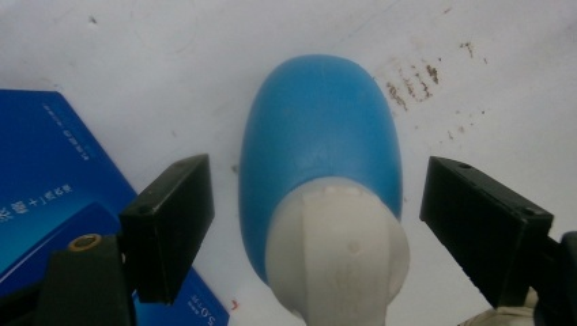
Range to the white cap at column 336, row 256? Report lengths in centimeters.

6.0 centimeters

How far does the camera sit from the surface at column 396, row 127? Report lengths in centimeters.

24.9 centimeters

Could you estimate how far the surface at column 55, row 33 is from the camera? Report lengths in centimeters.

22.4 centimeters

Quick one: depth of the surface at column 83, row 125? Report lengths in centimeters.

23.7 centimeters

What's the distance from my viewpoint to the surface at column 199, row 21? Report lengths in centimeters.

22.5 centimeters

